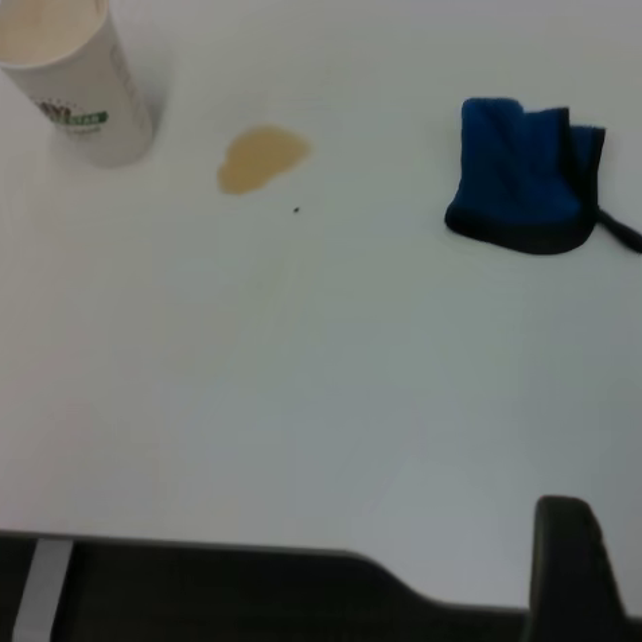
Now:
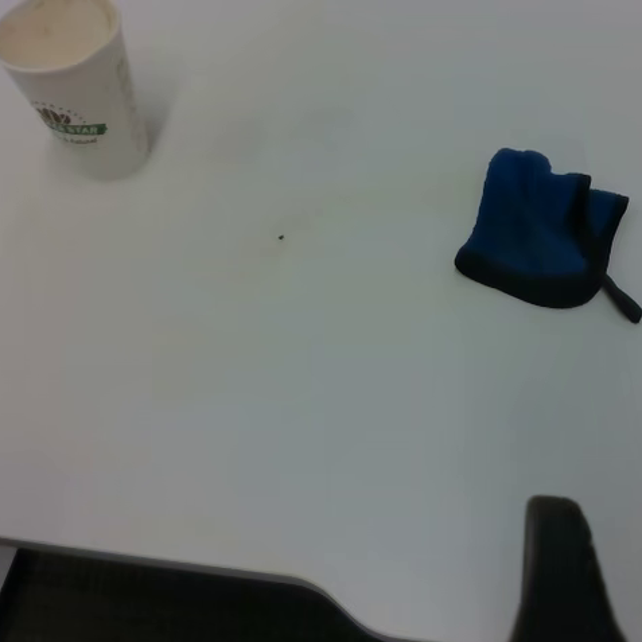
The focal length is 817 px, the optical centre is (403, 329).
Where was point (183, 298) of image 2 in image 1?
[206, 280]
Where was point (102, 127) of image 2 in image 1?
[104, 114]
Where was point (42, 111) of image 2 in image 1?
[41, 105]
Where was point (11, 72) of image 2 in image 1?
[5, 67]
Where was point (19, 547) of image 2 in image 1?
[76, 540]
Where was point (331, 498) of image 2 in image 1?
[374, 471]
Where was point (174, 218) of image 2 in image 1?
[187, 199]
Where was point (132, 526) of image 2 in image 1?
[180, 515]
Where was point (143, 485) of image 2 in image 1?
[186, 473]
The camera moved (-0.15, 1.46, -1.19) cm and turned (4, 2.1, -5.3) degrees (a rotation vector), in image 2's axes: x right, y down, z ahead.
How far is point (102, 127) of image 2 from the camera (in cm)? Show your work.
Same point in image 1: (104, 114)
Lens distortion: small
Without the rotation = (104, 114) rotated by (-4, -2.1, 5.3) degrees = (94, 144)
Shift in y = 144 - 127 = 17 px
Pixels from centre = 144 - 329 = -185 px
Depth = (focal length · move down - pixels from centre · move ahead) / shift = (817 · 1.46 - (-185) · (-1.19)) / 17 = (1192.82 - 220.15) / 17 = 972.67 / 17 = 57.2 cm
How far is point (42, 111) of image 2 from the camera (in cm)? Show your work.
Same point in image 1: (41, 105)
Lens distortion: small
Without the rotation = (41, 105) rotated by (-4, -2.1, 5.3) degrees = (31, 128)
Shift in y = 128 - 111 = 17 px
Pixels from centre = 128 - 329 = -201 px
Depth = (focal length · move down - pixels from centre · move ahead) / shift = (817 · 1.46 - (-201) · (-1.19)) / 17 = (1192.82 - 239.19) / 17 = 953.63 / 17 = 56.1 cm
